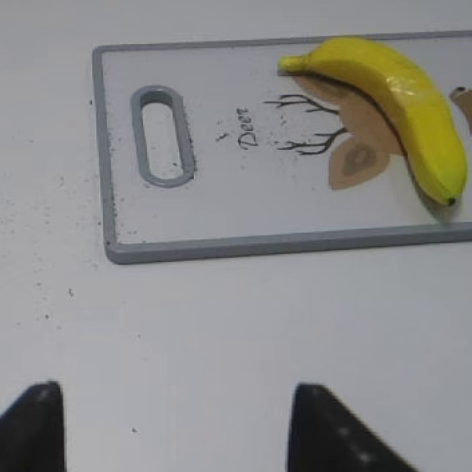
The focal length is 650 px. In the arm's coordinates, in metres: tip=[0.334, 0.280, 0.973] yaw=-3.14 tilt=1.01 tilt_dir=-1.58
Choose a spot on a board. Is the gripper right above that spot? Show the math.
Board: at (135, 245)
Where the gripper would land: below the picture
Gap right in the picture ≈ -0.020 m
Gap up in the picture ≈ 0.216 m
Picture right, in the arm's axes = (cos(yaw), sin(yaw)) = (cos(-3.14), sin(-3.14)) = (-1.000, -0.002)
Picture up, in the arm's axes = (-sin(yaw), cos(yaw)) = (0.002, -1.000)
Move = gap right · picture right + gap up · picture up = -0.020 · (-1.000, -0.002) + 0.216 · (0.002, -1.000) = (0.020, -0.216) m
New position = tip + move = (0.334, 0.280) + (0.020, -0.216) = (0.354, 0.064) m
Distance to move = √(0.020² + (-0.216)²) = 0.217 m
Lined up (within 0.02 m)? 0.217 ≥ 0.02, so no
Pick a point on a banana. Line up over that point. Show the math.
Banana: at (396, 91)
Where the gripper would land: below the picture
Gap right in the picture ≈ 0.160 m
Gap up in the picture ≈ 0.328 m
Picture right, in the arm's axes = (cos(yaw), sin(yaw)) = (cos(-3.14), sin(-3.14)) = (-1.000, -0.002)
Picture up, in the arm's axes = (-sin(yaw), cos(yaw)) = (0.002, -1.000)
Move = gap right · picture right + gap up · picture up = 0.160 · (-1.000, -0.002) + 0.328 · (0.002, -1.000) = (-0.159, -0.328) m
New position = tip + move = (0.334, 0.280) + (-0.159, -0.328) = (0.175, -0.048) m
Distance to move = √((-0.159)² + (-0.328)²) = 0.365 m
Lined up before the move (within 0.02 m)? 0.365 ≥ 0.02, so no
